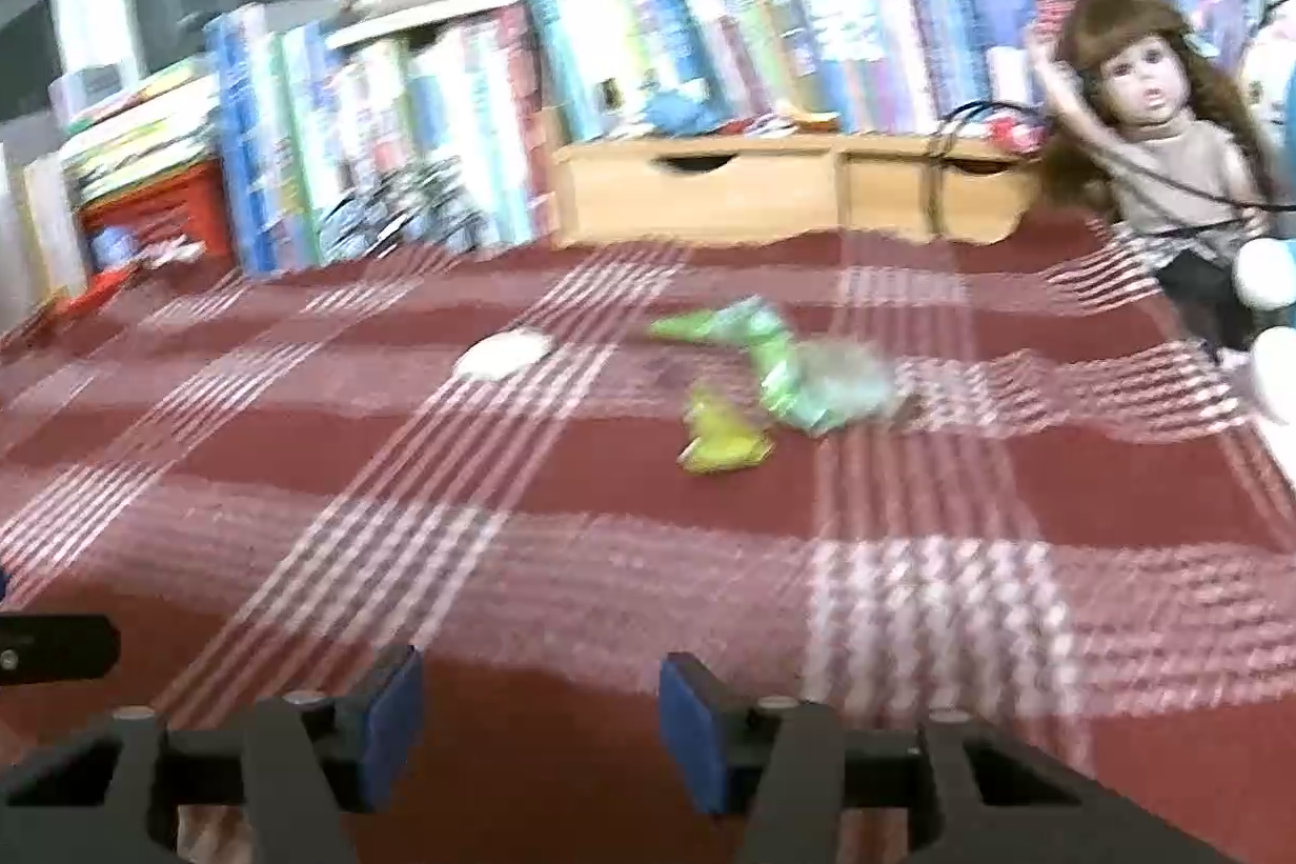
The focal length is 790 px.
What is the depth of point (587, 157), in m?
0.665
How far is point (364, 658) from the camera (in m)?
0.250
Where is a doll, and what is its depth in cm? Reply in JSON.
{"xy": [1159, 131], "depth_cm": 38.5}
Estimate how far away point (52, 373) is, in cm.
59.4
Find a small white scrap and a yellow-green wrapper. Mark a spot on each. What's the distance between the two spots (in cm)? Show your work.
Small white scrap: pixel (504, 354), depth ≈ 45.3 cm
Yellow-green wrapper: pixel (723, 436), depth ≈ 31.9 cm
Gap in the image plane ≈ 11.2 cm
Depth gap = 45.3 - 31.9 = 13.4 cm
Distance = √(gap in the image plane² + depth gap²) = √(11.2² + 13.4²) = 17.5 cm
